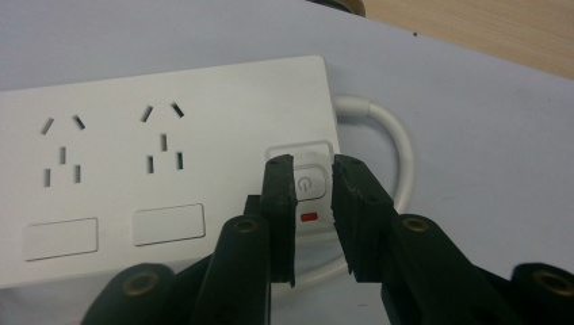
Prompt: Please tell me the depth of the strip at (x=168, y=168) as seen from the camera. A rough figure will do. Reply in plain English.
Response: 5 inches or so.

Prompt: Please tell me the depth of the small red light at (x=309, y=218) as seen from the camera. A rough figure will do. Reply in plain English.
Response: 5 inches or so.

Prompt: Please tell me the depth of the power button at (x=306, y=184) as seen from the camera. A rough figure will do. Reply in plain English.
Response: 5 inches or so.

Prompt: Please tell me the depth of the surface at (x=22, y=134) as seen from the camera. A rough figure will do. Reply in plain English.
Response: 5 inches or so.

Prompt: Please tell me the depth of the surface at (x=88, y=176) as seen from the camera. A rough figure will do. Reply in plain English.
Response: 5 inches or so.

Prompt: Please tell me the depth of the surface at (x=192, y=125) as seen from the camera. A rough figure will do. Reply in plain English.
Response: 5 inches or so.

